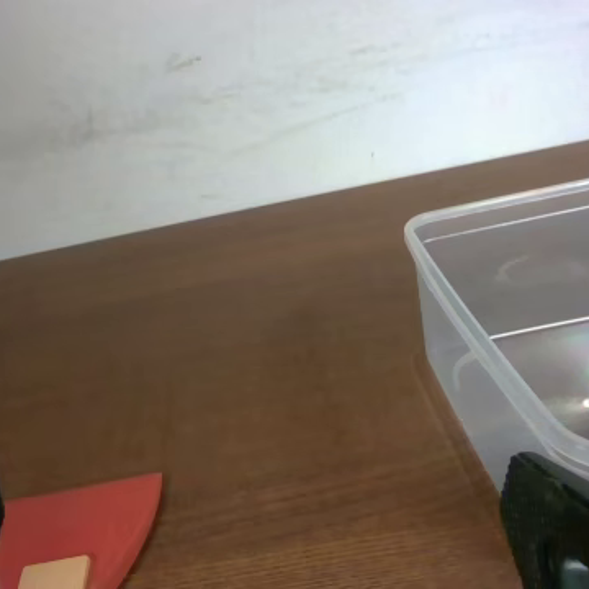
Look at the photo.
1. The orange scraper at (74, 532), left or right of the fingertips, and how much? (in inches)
Maybe 3.8 inches to the left.
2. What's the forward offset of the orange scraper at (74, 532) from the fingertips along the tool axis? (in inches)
Around 4.9 inches to go.
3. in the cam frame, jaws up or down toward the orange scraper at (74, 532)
Camera frame says down.
